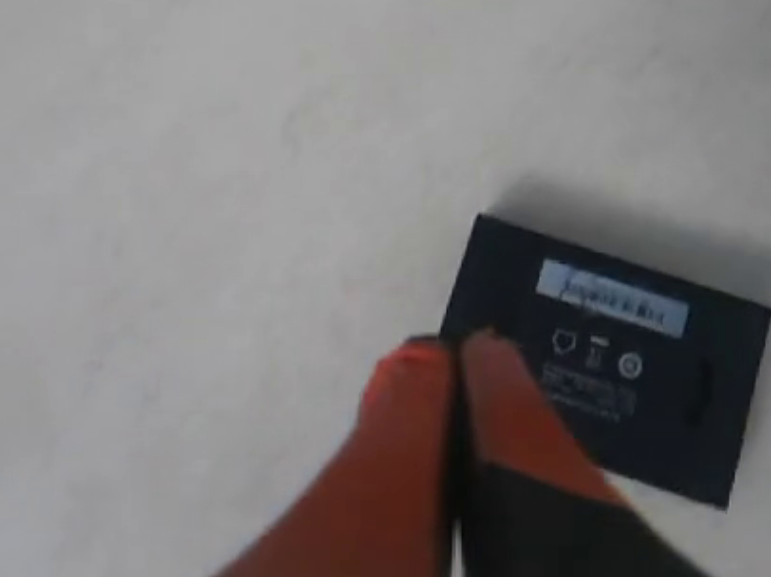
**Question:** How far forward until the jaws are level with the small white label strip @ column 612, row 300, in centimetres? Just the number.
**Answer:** 12.1

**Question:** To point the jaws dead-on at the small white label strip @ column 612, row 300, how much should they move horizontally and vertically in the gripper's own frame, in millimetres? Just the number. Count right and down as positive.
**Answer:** 42, 53

